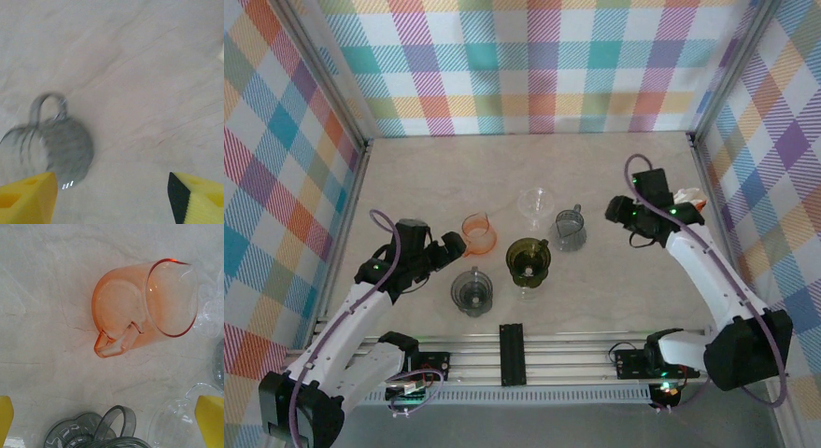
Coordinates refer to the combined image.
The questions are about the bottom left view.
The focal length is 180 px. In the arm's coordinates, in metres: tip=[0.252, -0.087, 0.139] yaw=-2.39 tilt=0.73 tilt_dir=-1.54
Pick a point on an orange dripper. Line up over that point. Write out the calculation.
Orange dripper: at (142, 310)
Spot straight below the gripper: (45, 376)
Error right in the image ≈ 0.064 m
Error up in the image ≈ 0.062 m
Image right, in the arm's axes = (cos(yaw), sin(yaw)) = (cos(-2.39), sin(-2.39)) = (-0.731, -0.683)
Image up, in the arm's axes = (-sin(yaw), cos(yaw)) = (0.683, -0.731)
Move = error right × image right + error up × image up = 0.064 × (-0.731, -0.683) + 0.062 × (0.683, -0.731) = (-0.004, -0.089) m
Goal = tip + move = (0.252, -0.087) + (-0.004, -0.089) = (0.248, -0.176) m
Distance to move = √((-0.004)² + (-0.089)²) = 0.089 m
Lined up before the move (within 0.02 m)? 0.089 ≥ 0.02, so no
